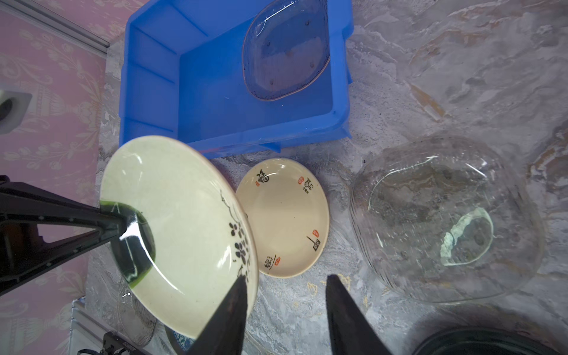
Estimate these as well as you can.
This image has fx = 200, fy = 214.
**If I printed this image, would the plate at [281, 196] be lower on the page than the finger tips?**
No.

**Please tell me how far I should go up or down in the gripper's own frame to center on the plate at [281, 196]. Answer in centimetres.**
The gripper's vertical error to the plate at [281, 196], expressed in its own frame, is 7.1 cm down.

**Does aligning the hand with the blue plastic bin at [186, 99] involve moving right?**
No

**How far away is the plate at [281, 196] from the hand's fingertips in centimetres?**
Measured from the fingertips, the plate at [281, 196] is 19.5 cm away.

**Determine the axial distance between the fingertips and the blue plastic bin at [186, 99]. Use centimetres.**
The along-axis distance from the fingertips to the blue plastic bin at [186, 99] works out to 35.7 cm.

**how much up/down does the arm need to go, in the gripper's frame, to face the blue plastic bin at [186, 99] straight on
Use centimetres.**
In the tool frame, the up-or-down offset from the tool line to the blue plastic bin at [186, 99] is 3.1 cm up.

